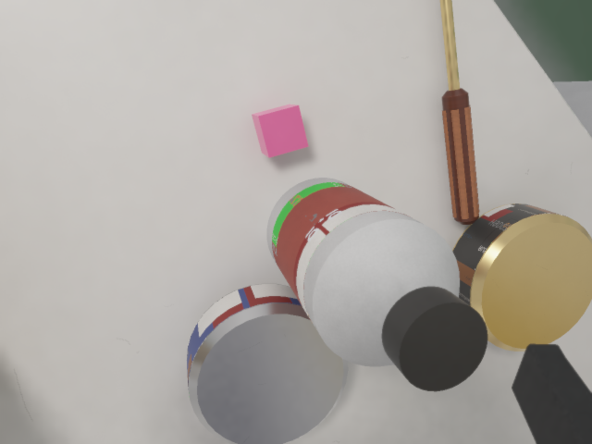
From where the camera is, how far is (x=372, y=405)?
0.312 meters

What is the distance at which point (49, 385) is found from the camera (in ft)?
0.845

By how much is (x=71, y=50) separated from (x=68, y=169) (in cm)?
5.5

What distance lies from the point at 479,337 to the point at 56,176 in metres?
0.199

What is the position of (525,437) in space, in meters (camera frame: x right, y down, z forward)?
(0.168, 0.157, 0.353)

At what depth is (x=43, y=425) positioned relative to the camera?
26.2 centimetres

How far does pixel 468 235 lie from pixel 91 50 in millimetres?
223

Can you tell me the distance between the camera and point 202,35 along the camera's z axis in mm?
232

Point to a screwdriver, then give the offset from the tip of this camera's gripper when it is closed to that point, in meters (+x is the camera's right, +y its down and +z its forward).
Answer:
(458, 130), offset (0.098, -0.075, 0.171)

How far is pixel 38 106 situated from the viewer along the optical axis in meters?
0.223

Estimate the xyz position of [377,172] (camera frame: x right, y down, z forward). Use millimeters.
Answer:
(46, -28, 272)

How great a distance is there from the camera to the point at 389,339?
5.93 inches

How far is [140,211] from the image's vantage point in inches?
9.69

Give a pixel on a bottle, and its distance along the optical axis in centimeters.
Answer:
[376,283], 16.3 centimeters

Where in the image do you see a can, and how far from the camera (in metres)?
(261,368), 0.246 metres

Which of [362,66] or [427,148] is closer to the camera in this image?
[362,66]

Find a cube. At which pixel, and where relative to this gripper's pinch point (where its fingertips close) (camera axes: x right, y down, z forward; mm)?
(280, 129), offset (3, -70, 141)

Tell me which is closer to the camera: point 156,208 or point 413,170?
point 156,208

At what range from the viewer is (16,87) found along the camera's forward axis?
21.9cm

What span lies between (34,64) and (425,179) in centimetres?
20.8

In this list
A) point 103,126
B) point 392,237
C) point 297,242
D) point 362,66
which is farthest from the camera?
point 362,66
